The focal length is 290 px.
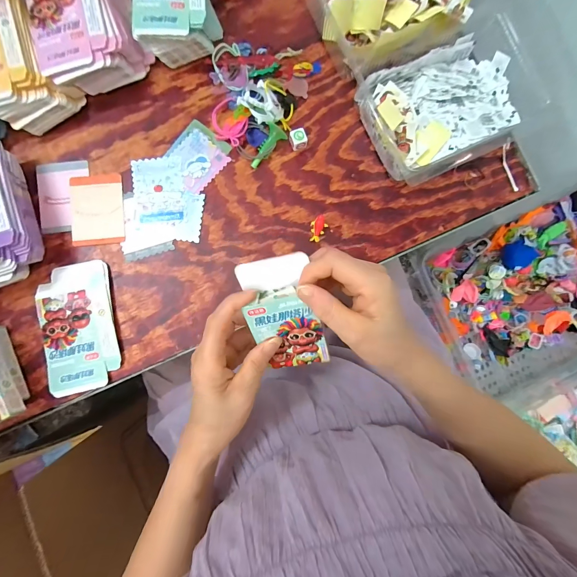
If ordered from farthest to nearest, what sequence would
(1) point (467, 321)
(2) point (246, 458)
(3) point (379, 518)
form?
(1) point (467, 321) → (2) point (246, 458) → (3) point (379, 518)

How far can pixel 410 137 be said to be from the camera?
13.96 inches

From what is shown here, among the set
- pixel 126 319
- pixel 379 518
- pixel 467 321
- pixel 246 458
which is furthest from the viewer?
pixel 467 321

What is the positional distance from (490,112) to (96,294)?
54.2 cm

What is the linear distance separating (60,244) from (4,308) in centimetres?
10.1

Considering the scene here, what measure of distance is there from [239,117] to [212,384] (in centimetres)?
31.5

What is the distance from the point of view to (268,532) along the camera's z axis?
0.667ft

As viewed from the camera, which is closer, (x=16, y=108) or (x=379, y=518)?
(x=379, y=518)

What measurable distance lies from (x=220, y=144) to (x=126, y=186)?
0.131 metres

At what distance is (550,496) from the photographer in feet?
0.743

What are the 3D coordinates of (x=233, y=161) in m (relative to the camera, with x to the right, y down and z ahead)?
(-0.072, -0.166, 0.385)

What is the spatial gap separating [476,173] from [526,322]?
451 millimetres

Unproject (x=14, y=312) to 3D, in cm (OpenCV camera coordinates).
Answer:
(-33.4, 2.9, 36.2)

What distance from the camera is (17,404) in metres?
0.322

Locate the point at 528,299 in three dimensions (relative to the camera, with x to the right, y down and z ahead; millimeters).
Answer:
(535, 24, 646)

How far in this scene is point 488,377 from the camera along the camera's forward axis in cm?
69.2

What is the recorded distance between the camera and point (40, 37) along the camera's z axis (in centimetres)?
34.2

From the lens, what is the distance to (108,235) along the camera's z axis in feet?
1.217

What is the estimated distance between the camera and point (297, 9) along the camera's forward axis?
0.397m

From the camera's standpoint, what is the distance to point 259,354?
275 mm

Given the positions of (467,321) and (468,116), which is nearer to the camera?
(468,116)

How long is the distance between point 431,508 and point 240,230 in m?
0.326

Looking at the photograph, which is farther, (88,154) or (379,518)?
(88,154)
